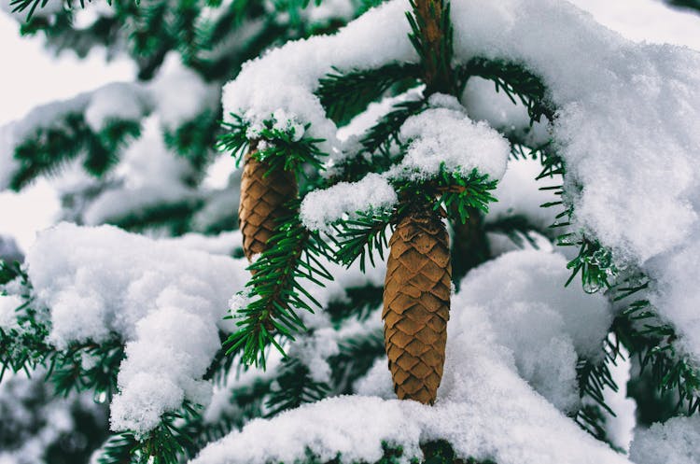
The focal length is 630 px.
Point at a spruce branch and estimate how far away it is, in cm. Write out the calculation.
Pixel: (278, 290)
Opposite edges: (245, 363), (297, 201)
Size in the image = √((297 - 245)² + (363 - 201)²) = 170 px
Real size ≈ 11.4 cm
Distance = focal length × real size / size in the image = 630 × 11.4 / 170 = 42.2 cm
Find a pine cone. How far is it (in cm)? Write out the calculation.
Pixel: (417, 305)
Opposite edges: (413, 399), (419, 214)
Size in the image = √((419 - 413)² + (399 - 214)²) = 185 px
Real size ≈ 11.6 cm
Distance = focal length × real size / size in the image = 630 × 11.6 / 185 = 39.5 cm
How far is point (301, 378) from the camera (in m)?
0.585
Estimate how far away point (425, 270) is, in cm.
39.5
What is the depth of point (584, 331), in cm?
48.5
